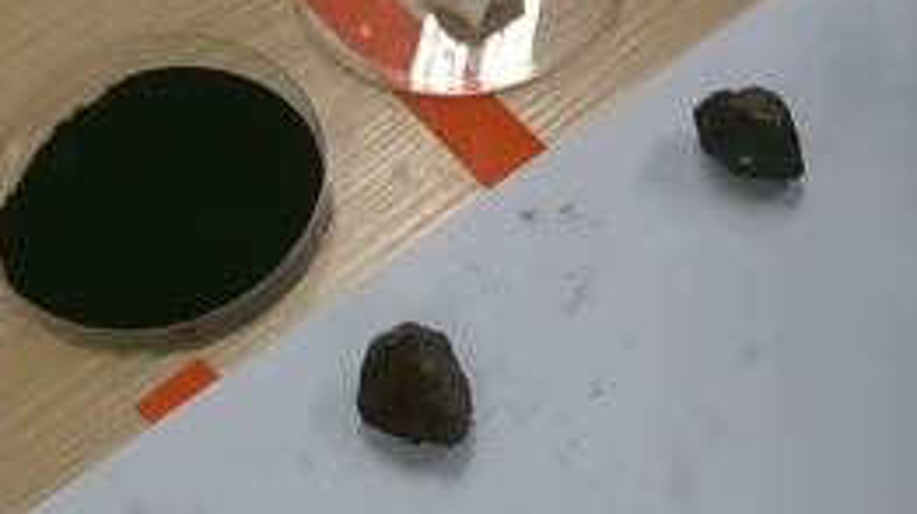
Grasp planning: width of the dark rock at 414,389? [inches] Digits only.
1.0
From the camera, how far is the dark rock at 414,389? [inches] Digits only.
12.0
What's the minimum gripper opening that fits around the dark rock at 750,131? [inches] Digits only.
1.0
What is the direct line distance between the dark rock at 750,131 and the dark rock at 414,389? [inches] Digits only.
4.1
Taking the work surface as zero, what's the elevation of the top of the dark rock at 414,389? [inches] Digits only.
0.8
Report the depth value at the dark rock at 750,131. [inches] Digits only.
13.1
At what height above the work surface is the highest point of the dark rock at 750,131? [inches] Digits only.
0.8
